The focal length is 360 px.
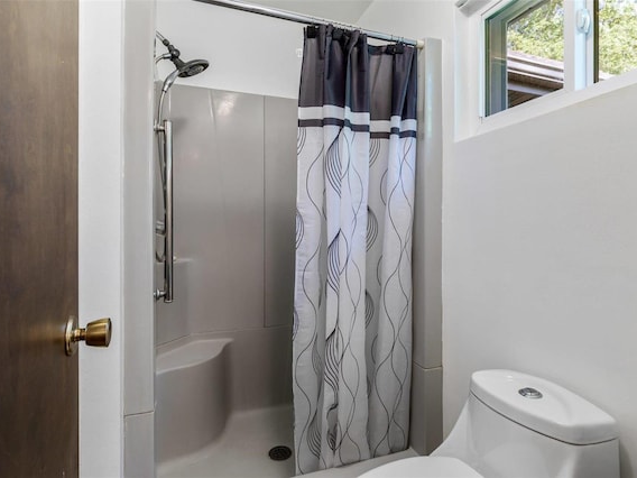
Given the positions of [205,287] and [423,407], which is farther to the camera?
[205,287]

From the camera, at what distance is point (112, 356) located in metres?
0.94

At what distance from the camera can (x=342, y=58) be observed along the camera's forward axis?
1.32 metres

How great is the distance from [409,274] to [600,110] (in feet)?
2.50

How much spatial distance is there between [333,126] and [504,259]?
2.39ft

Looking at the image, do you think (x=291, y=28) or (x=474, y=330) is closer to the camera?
(x=474, y=330)

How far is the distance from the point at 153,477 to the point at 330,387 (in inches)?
24.1

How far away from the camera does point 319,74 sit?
1296mm

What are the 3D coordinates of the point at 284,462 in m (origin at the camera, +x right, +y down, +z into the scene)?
(-0.16, 1.02, 1.62)

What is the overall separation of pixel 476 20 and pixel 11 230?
1.53 metres

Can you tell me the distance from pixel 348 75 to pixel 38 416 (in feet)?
4.20

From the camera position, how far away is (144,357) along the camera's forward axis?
3.34 feet

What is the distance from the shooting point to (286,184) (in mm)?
2063

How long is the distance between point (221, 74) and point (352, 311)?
1.54 m

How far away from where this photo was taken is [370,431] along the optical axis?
1.39 meters

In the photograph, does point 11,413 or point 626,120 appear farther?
point 626,120

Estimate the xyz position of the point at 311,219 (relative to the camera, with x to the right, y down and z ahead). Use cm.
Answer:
(-3, -7, 129)

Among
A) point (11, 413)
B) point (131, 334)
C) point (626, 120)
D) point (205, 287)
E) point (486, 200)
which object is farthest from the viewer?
point (205, 287)

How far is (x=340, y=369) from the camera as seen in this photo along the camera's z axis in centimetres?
129

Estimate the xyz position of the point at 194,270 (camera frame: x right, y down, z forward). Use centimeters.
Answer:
(-67, 17, 191)

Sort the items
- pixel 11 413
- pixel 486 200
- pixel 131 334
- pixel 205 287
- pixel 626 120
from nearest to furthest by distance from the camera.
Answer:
pixel 11 413 < pixel 626 120 < pixel 131 334 < pixel 486 200 < pixel 205 287

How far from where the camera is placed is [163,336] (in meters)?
1.76

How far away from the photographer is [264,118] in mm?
2015
